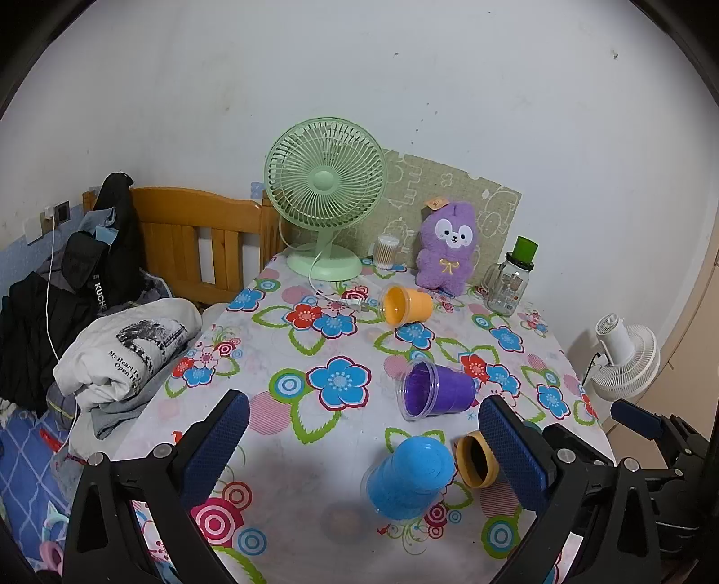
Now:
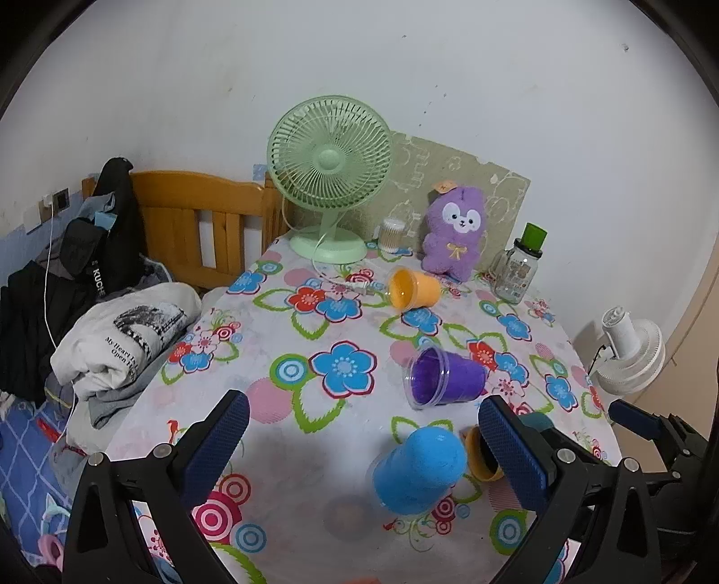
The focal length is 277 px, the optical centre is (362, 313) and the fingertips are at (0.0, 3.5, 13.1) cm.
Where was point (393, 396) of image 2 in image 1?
[386, 409]
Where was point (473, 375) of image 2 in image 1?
[463, 388]
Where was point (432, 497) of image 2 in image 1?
[423, 503]
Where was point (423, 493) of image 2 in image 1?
[414, 499]
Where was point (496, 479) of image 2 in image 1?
[486, 485]
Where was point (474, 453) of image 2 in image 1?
[465, 461]
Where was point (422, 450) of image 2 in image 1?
[411, 458]
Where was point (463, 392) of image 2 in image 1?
[453, 403]
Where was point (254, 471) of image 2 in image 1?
[255, 479]
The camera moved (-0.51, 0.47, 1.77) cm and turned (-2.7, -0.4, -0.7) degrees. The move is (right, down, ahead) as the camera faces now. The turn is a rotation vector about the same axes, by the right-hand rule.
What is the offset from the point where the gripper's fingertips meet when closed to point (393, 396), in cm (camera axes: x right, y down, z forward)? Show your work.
Match in image 1: (386, 409)
Lens distortion: small
Without the rotation = (386, 409) rotated by (2.7, 0.4, 0.7) degrees = (386, 395)
Disparity in x = 386 − 393 = -7 px, too small to triangulate
Estimated depth ≈ 32.2 cm
Right of the camera ≈ 3.8 cm
Down from the camera ≈ 10.1 cm
From the fingertips = (right, down, depth) − fingertips = (3.8, 10.1, 32.2) − (0.0, 3.5, 13.1) = (3.8, 6.6, 19.1) cm
Is that point where the fingertips would close? no
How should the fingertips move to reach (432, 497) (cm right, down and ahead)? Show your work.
Match in image 1: (423, 503)
Lens distortion: too large to triangulate
Estimated depth ≈ 18.0 cm
Right of the camera ≈ 5.6 cm
Down from the camera ≈ 14.7 cm
From the fingertips = (right, down, depth) − fingertips = (5.6, 14.7, 18.0) − (0.0, 3.5, 13.1) = (5.6, 11.2, 4.9) cm
Is that point where the fingertips would close? no
